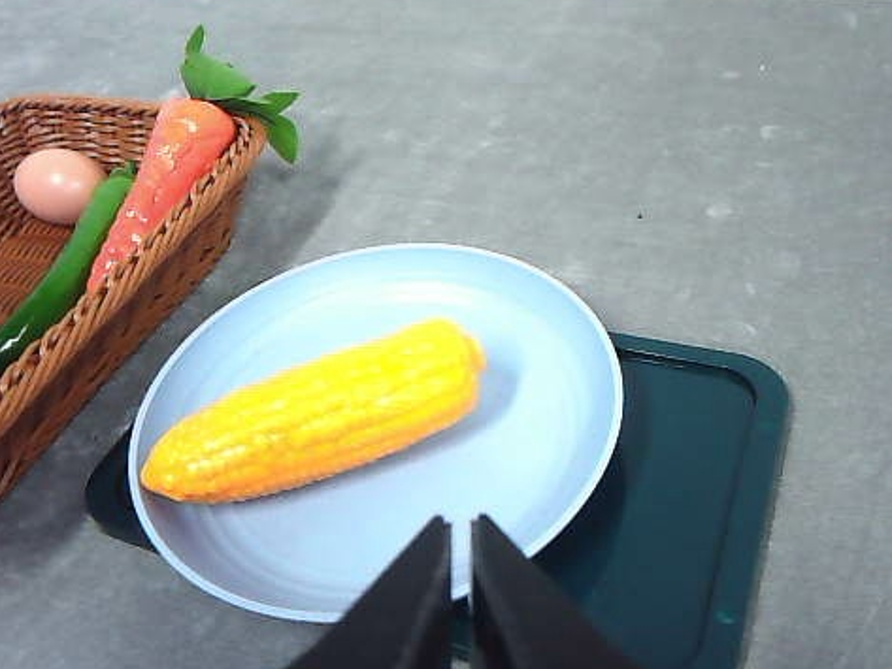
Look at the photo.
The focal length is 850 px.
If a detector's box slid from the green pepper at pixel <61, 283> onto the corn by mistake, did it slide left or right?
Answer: Right.
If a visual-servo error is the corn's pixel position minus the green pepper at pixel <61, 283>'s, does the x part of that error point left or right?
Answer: Right.
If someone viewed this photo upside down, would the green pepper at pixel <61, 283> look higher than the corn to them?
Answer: No.
